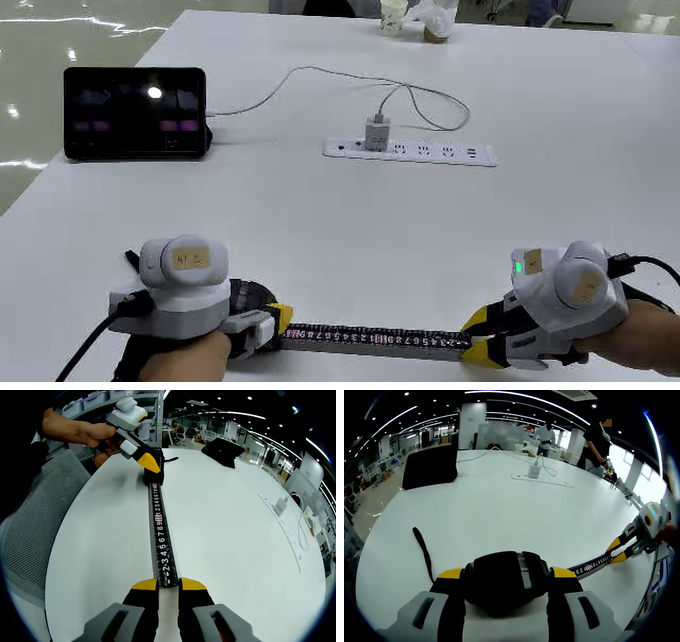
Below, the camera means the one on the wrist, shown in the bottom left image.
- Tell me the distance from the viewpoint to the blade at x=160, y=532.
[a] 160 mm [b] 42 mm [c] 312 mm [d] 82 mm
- a
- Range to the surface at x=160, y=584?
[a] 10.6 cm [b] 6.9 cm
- a
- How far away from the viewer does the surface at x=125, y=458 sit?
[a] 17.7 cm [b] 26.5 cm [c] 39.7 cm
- c
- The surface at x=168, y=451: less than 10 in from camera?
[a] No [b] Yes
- a
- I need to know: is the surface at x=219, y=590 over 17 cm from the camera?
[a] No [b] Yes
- a
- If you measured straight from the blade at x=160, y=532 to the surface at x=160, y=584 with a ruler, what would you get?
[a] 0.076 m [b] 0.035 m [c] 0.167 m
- a
